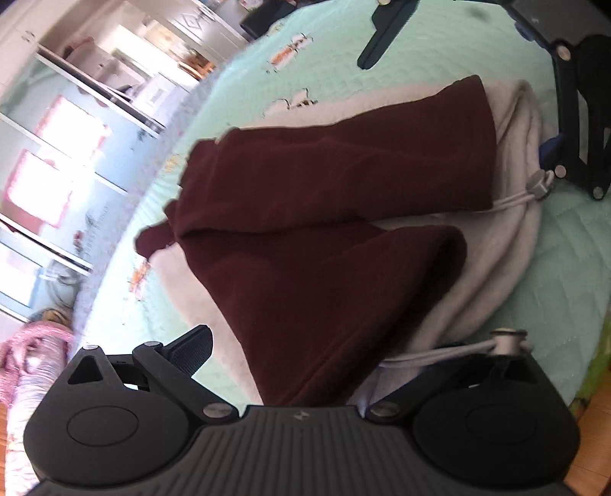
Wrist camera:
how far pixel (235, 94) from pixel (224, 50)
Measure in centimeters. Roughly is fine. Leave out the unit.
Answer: 243
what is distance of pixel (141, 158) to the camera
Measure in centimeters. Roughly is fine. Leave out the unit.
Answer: 193
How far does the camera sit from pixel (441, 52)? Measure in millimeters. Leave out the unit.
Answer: 189
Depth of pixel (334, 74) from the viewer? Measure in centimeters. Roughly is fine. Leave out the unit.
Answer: 29
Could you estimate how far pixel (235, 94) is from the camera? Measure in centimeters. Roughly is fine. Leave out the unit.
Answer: 57
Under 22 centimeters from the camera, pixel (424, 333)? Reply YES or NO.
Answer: YES
